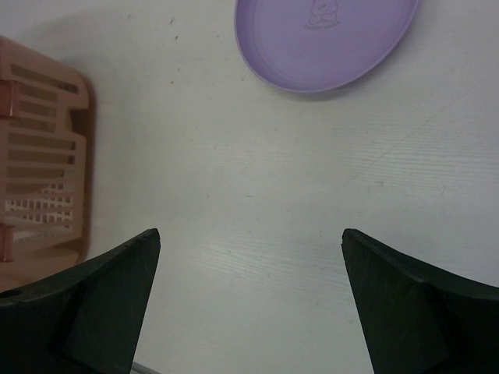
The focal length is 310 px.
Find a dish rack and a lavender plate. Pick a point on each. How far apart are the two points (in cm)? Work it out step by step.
Dish rack: pixel (42, 149), depth ≈ 42.2 cm
Lavender plate: pixel (306, 46), depth ≈ 34.2 cm
Offset in the image plane ≈ 36.8 cm
Depth offset = 42.2 − 34.2 = 8.0 cm
Total distance = √(offset in the image plane² + depth offset²) = √(36.8² + 8.0²) = 37.7 cm
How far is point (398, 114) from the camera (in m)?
0.304
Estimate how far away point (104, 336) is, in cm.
9.4
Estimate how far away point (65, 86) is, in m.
0.450
